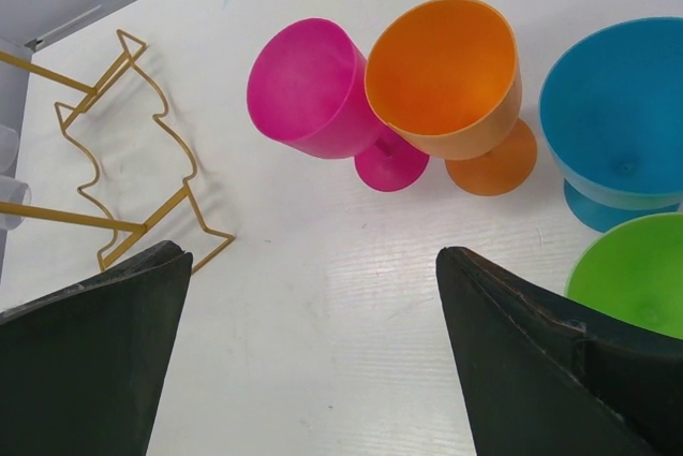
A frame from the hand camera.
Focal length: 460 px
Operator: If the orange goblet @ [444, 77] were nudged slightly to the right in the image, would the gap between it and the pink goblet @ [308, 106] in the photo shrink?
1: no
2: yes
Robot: 1: no
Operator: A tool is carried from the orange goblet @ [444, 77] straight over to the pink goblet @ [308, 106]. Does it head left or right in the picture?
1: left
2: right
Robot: 1: left
